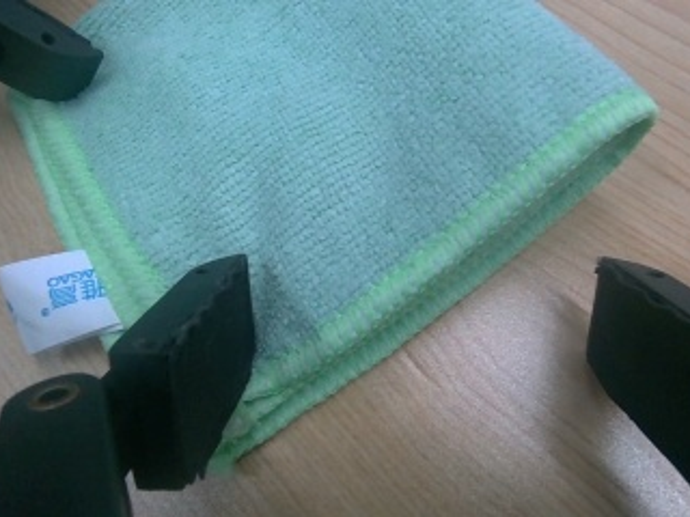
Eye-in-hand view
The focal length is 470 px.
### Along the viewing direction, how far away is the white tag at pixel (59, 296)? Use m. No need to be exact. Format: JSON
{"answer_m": 0.11}

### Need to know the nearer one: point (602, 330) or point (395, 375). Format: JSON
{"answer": "point (602, 330)"}

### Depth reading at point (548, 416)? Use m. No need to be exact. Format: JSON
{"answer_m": 0.10}

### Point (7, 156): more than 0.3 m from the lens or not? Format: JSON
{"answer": false}

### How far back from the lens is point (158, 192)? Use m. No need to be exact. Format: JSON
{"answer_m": 0.12}

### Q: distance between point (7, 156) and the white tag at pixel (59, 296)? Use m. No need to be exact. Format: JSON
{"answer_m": 0.06}

